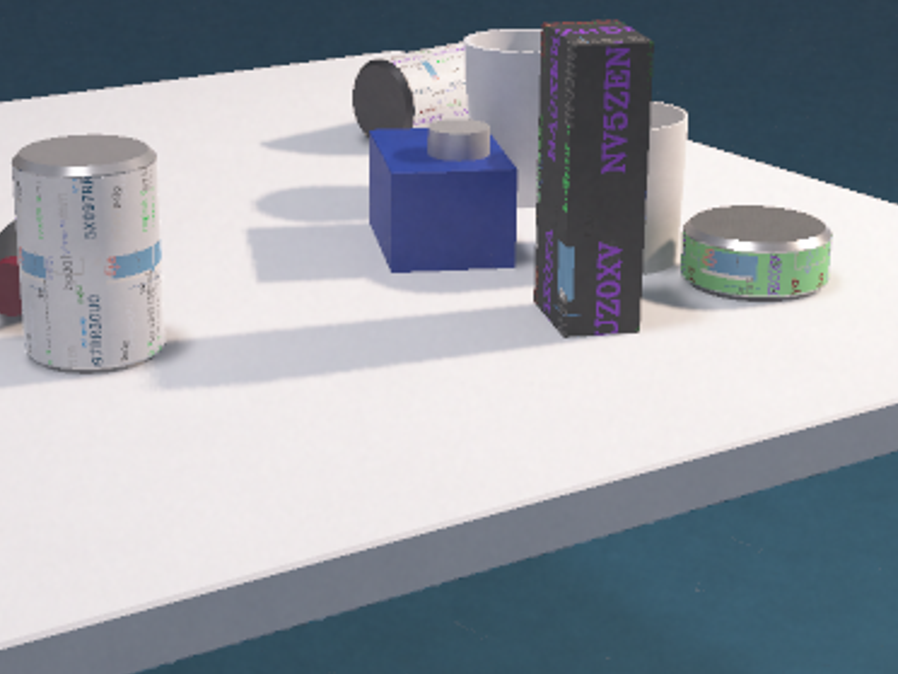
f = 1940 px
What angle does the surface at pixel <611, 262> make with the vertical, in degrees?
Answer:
0°
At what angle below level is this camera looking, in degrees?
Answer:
20°
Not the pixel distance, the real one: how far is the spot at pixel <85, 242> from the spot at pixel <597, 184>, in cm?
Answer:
26.9 centimeters
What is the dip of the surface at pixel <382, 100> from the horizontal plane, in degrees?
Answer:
90°
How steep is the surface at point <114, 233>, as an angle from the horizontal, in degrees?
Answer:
90°
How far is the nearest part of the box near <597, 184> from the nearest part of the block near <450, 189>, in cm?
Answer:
6.6 centimeters
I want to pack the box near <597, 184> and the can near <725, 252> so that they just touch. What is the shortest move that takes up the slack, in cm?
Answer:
5.2 centimeters
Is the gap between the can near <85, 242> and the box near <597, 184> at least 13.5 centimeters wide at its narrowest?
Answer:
yes
